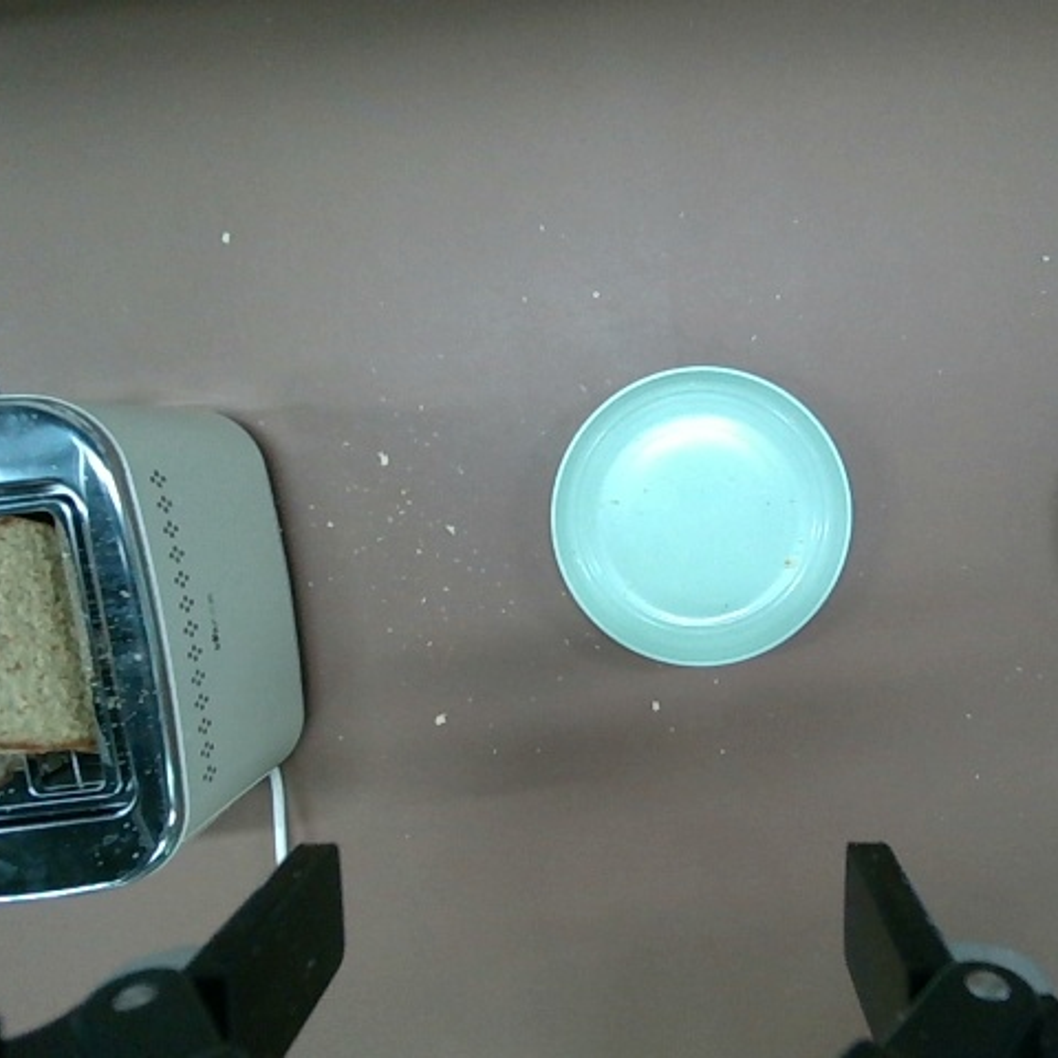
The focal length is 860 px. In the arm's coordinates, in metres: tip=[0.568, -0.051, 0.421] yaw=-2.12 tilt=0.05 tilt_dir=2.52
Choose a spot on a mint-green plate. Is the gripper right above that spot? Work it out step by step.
Mint-green plate: pixel (699, 505)
Going straight down, the gripper lands at: (638, 547)
Gap right in the picture ~ 0.042 m
Gap up in the picture ~ 0.028 m
Picture right, in the arm's axes = (cos(yaw), sin(yaw)) = (cos(-2.12), sin(-2.12)) = (-0.522, -0.853)
Picture up, in the arm's axes = (-sin(yaw), cos(yaw)) = (0.853, -0.522)
Move = gap right * picture right + gap up * picture up = 0.042 * (-0.522, -0.853) + 0.028 * (0.853, -0.522) = (0.002, -0.050) m
Goal = tip + move = (0.568, -0.051) + (0.002, -0.050) = (0.570, -0.101) m
Length of the move = sqrt(0.002**2 + (-0.050)**2) = 0.050 m
Lined up (within 0.02 m)? 0.050 >= 0.02, so no
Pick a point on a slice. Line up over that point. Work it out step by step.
Slice: pixel (14, 684)
Going straight down, the gripper lands at: (638, 547)
Gap right in the picture ~ -0.286 m
Gap up in the picture ~ -0.031 m
Picture right, in the arm's axes = (cos(yaw), sin(yaw)) = (cos(-2.12), sin(-2.12)) = (-0.522, -0.853)
Picture up, in the arm's axes = (-sin(yaw), cos(yaw)) = (0.853, -0.522)
Move = gap right * picture right + gap up * picture up = -0.286 * (-0.522, -0.853) + (-0.031) * (0.853, -0.522) = (0.123, 0.260) m
Goal = tip + move = (0.568, -0.051) + (0.123, 0.260) = (0.691, 0.209) m
Length of the move = sqrt(0.123**2 + 0.260**2) = 0.288 m
Already lined up (within 0.02 m)? 0.288 >= 0.02, so no
